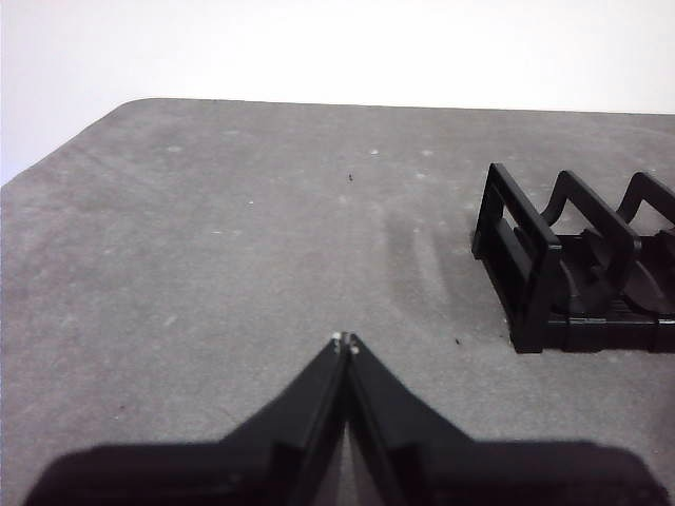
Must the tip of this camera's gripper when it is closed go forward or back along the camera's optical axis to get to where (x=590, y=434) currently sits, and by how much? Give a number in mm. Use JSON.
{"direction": "forward", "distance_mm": 121}

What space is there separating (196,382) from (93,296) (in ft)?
0.380

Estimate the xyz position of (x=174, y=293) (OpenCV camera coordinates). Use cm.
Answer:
(-12.0, 2.8, 33.8)

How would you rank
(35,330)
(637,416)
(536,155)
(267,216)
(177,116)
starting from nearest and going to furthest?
(637,416) → (35,330) → (267,216) → (536,155) → (177,116)

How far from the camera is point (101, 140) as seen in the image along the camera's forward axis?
582 millimetres

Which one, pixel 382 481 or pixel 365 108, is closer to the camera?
pixel 382 481

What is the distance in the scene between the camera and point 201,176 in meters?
0.504

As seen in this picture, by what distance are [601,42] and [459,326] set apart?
58.9 centimetres

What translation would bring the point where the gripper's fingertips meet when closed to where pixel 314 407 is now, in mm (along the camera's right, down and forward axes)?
(-6, 2, -43)

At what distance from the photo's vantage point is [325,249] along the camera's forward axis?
15.56 inches

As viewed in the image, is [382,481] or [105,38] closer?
[382,481]

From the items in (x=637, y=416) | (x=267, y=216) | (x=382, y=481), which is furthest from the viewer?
(x=267, y=216)

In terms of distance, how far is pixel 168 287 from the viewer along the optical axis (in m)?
0.344

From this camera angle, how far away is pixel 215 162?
53.9 cm

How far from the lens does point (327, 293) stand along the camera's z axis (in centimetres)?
34.6

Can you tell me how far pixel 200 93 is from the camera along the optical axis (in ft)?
2.417

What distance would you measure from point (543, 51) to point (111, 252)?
643 millimetres

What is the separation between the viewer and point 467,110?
2.420ft

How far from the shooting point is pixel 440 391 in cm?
27.4

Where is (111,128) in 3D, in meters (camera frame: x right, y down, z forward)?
(-0.304, -0.164, 0.626)

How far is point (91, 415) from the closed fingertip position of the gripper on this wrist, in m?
0.187

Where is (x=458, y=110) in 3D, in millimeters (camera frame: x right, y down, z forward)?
(173, -221, 736)

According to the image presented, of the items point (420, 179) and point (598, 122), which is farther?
point (598, 122)

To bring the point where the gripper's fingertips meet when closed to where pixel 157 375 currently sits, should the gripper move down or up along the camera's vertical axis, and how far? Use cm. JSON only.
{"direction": "down", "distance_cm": 4.3}

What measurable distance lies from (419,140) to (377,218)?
22.3 cm

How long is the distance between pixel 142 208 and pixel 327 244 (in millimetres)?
179

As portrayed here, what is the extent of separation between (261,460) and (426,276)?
0.323m
